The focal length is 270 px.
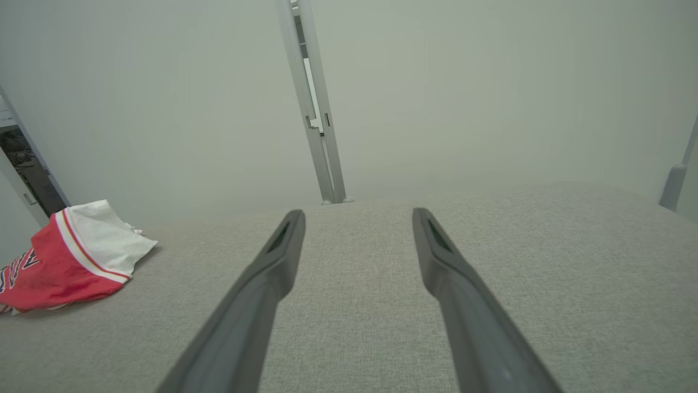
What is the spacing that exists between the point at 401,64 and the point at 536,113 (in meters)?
0.365

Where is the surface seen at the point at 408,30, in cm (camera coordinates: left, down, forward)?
(-14.3, -39.0, 62.8)

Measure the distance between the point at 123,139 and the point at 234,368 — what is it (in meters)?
1.065

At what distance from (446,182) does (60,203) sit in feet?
4.527

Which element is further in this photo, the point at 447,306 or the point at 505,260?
the point at 505,260

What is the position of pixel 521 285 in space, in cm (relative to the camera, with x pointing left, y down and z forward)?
(-17.4, 8.9, 26.5)

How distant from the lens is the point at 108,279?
0.370 meters

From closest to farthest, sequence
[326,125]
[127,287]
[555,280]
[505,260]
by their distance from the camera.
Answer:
[555,280]
[505,260]
[127,287]
[326,125]

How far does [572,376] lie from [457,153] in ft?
2.026

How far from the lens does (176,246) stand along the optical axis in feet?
1.498

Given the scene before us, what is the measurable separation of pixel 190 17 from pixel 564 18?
0.897 metres

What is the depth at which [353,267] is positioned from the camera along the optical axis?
12.83 inches

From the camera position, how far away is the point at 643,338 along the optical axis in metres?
0.197

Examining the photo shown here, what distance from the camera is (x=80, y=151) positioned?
87.2 centimetres

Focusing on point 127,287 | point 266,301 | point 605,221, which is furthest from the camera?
point 127,287

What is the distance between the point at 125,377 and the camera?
245 millimetres

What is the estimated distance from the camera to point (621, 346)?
0.643 ft

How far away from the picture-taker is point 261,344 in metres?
0.068

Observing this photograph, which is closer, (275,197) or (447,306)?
(447,306)

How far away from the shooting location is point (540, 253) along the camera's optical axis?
0.300m

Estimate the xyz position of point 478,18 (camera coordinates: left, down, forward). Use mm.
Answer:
(-299, -406, 601)

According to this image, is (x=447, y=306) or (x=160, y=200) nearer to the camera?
(x=447, y=306)

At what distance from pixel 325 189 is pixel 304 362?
0.623 metres
